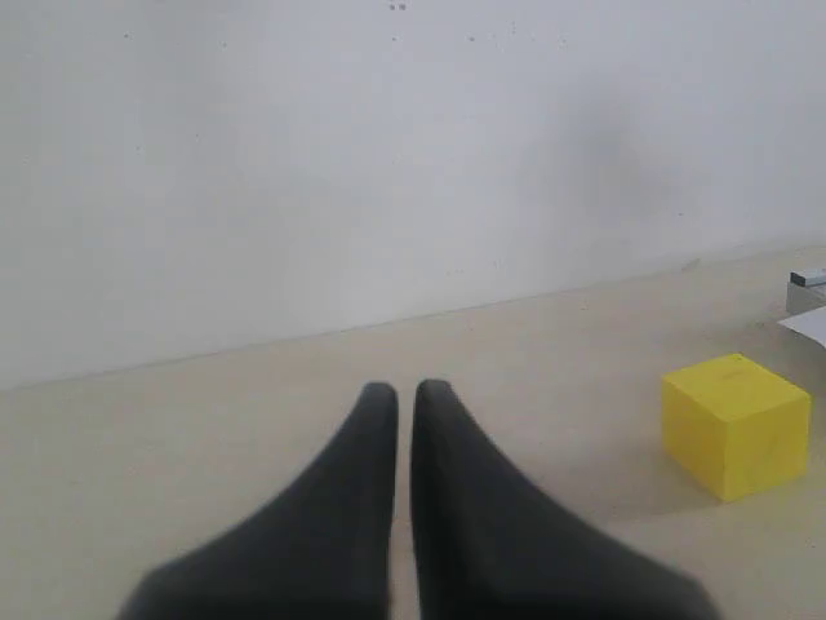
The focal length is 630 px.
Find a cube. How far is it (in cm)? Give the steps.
Location: (736, 424)
Endpoints: (736, 354), (736, 499)
Apparent span = 499 - 354 = 145 px
True span ≈ 9.4 cm
Depth = focal length * true span / apparent span = 630 * 9.4 / 145 = 40.8 cm
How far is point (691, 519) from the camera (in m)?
0.388
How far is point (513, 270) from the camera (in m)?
0.689
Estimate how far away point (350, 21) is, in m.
0.555
